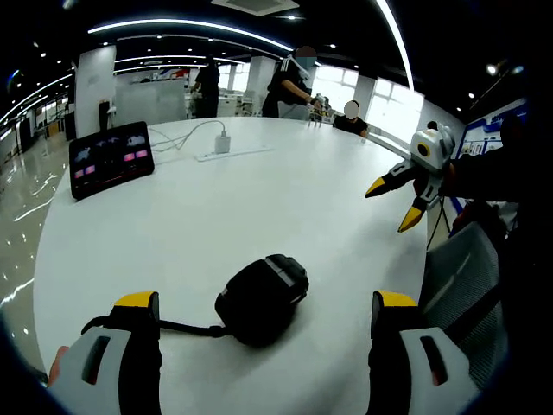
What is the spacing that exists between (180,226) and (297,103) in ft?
5.06

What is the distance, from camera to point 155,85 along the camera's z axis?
0.70m

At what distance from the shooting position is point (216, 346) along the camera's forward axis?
14.0 centimetres

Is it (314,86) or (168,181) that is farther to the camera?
(314,86)

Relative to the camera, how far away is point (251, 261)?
0.799 feet

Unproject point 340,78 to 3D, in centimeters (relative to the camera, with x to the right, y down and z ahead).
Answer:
(226.0, -437.8, 457.4)

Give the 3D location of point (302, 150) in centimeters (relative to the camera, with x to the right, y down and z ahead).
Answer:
(12.4, -24.5, 71.5)

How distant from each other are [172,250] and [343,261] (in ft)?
0.86

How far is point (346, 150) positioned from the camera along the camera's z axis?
3.116ft

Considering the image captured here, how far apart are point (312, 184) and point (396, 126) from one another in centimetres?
560.4

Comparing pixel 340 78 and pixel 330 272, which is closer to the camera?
pixel 330 272

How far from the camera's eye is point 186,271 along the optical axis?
0.675 ft

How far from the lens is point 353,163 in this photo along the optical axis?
74.4cm

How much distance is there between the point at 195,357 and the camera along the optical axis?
0.12 meters

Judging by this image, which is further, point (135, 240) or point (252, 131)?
point (252, 131)

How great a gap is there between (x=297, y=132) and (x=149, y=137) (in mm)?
807

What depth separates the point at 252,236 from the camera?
282 millimetres

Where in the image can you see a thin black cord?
[187, 328]
